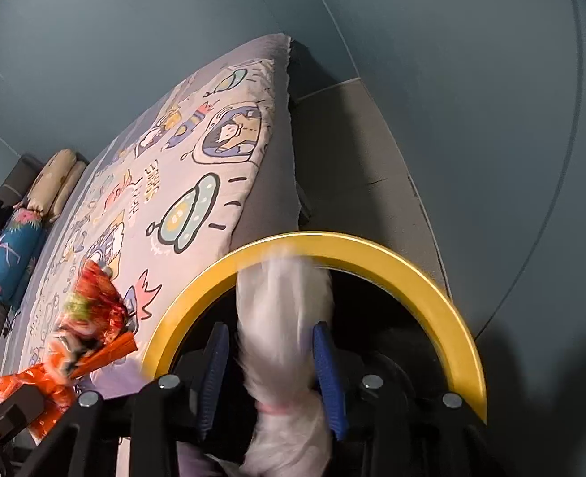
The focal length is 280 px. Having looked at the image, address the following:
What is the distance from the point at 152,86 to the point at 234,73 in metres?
0.960

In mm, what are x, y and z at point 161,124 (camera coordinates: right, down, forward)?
(-492, -449, 907)

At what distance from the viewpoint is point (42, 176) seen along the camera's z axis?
136.7 centimetres

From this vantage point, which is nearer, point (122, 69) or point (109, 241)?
point (109, 241)

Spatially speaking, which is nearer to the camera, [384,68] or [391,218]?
[384,68]

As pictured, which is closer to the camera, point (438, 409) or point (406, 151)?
point (438, 409)

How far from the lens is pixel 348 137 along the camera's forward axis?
3.693 ft

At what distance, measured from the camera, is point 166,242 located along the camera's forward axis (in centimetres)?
42.7

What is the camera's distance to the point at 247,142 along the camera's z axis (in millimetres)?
535

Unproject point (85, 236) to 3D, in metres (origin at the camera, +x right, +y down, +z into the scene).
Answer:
(-0.692, -0.021, 0.735)

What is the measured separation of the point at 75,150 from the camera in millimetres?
1656

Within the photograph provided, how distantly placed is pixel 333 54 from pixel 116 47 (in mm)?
1277

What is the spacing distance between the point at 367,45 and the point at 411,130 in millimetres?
331

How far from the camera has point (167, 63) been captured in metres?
1.266

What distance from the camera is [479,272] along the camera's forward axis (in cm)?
37.0

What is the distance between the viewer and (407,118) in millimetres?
616

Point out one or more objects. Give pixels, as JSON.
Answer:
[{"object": "white wad", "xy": [285, 326]}]

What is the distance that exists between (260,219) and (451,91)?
34.4 centimetres
